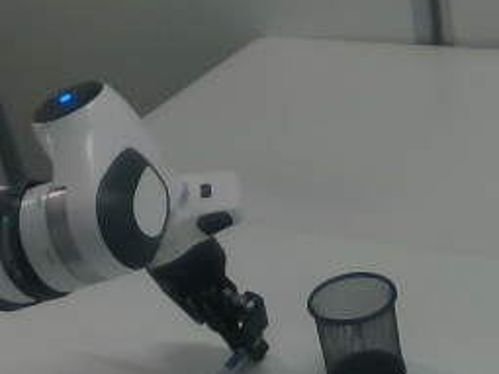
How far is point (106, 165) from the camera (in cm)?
101.8
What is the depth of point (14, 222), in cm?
101.0
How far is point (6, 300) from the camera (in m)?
1.043
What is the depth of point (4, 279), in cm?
101.9
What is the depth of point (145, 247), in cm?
102.4
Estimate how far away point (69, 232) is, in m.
0.994
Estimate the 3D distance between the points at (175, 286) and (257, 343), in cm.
12.4
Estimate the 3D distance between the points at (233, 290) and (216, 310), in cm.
3.1
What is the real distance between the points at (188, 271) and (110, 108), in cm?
18.7
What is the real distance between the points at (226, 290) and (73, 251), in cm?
22.1
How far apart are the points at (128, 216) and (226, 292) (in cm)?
21.0
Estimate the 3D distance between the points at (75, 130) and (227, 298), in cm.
25.0
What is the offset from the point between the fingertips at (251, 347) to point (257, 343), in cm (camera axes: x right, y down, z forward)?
1.1, -0.5, -3.9
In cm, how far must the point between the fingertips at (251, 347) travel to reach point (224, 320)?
8.1
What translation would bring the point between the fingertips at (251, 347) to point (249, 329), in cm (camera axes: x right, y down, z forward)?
0.9, -2.1, -8.3
